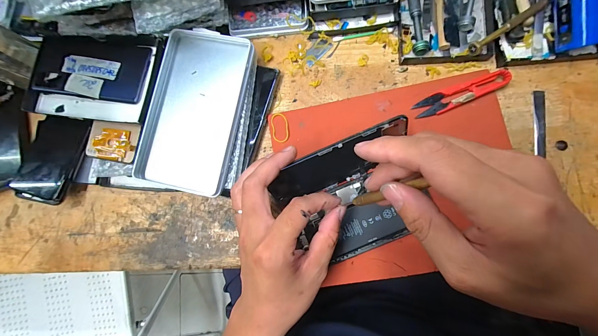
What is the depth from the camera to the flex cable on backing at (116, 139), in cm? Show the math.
Opposite edges: (89, 135), (137, 145)
Real size across the line of sight ≈ 5.8 cm
Size in the image = √((137 - 89)² + (145 - 135)²) = 49 px
Focal length ≈ 270 px
Depth = focal length × real size / size in the image = 270 × 5.8 / 49 = 32.0 cm
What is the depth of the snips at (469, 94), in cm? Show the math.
Opposite edges: (416, 116), (512, 77)
Real size across the line of sight ≈ 11.4 cm
Size in the image = √((512 - 416)² + (116 - 77)²) = 104 px
Depth = focal length × real size / size in the image = 270 × 11.4 / 104 = 29.6 cm
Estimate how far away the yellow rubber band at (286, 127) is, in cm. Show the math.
Opposite edges: (278, 112), (281, 143)
Real size across the line of sight ≈ 3.6 cm
Size in the image = √((281 - 278)² + (143 - 112)²) = 31 px
Depth = focal length × real size / size in the image = 270 × 3.6 / 31 = 31.4 cm
